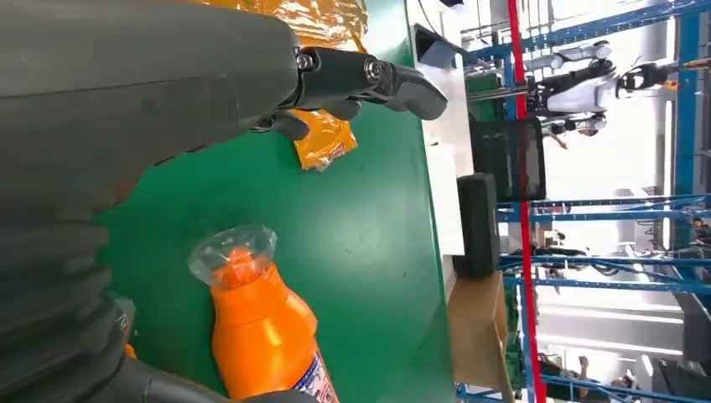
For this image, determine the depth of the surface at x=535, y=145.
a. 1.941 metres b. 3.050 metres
a.

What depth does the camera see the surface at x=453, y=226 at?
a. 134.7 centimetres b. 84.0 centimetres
b.

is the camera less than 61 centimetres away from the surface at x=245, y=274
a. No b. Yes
b.

